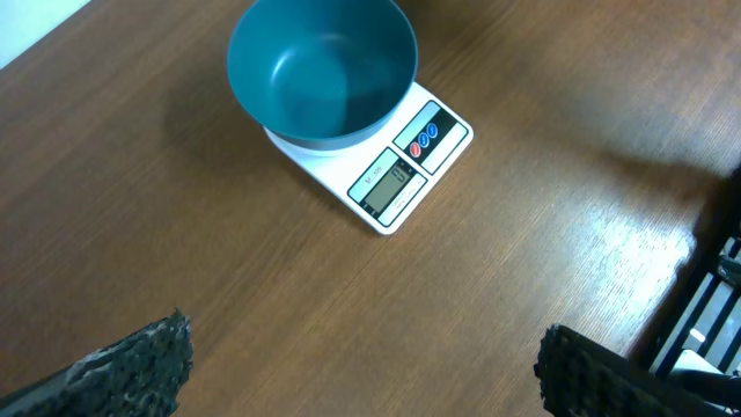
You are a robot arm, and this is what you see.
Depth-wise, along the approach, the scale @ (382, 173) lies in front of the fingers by 29.6 cm.
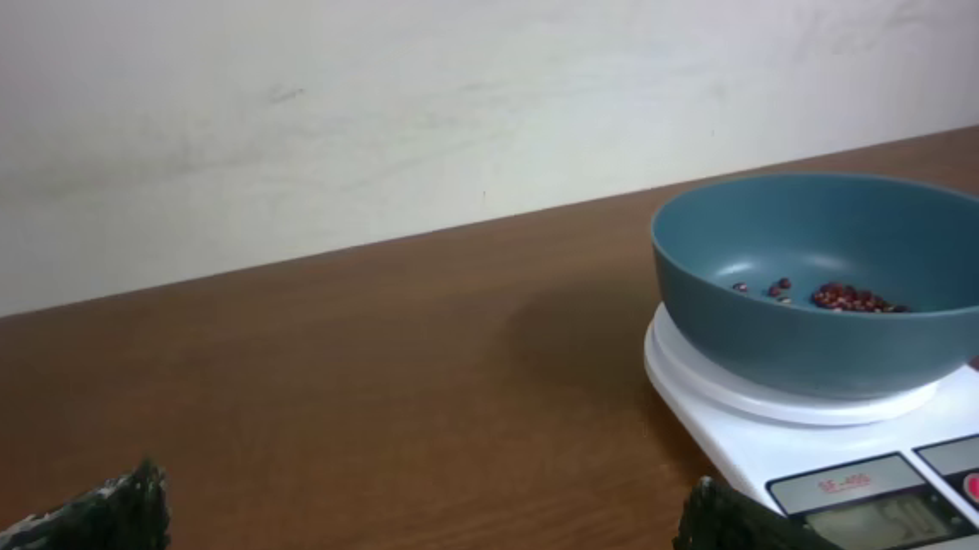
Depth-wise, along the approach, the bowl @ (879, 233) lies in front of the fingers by 24.8 cm.
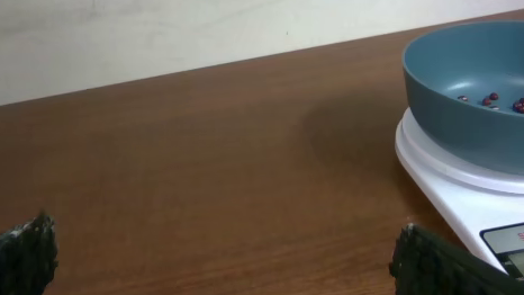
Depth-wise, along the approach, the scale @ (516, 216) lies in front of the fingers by 12.6 cm.
